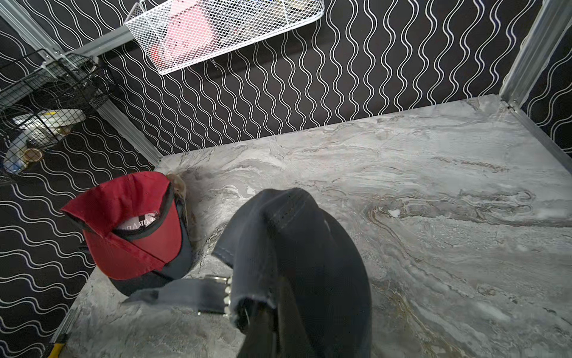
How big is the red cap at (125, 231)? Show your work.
True span ≈ 21.5 cm
Edge pixels: (111, 180), (138, 275)
Span in the image = √((138 - 111)² + (275 - 180)²) = 99 px
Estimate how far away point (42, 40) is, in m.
0.565
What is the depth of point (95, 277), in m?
0.563
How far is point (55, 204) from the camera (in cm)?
57.9
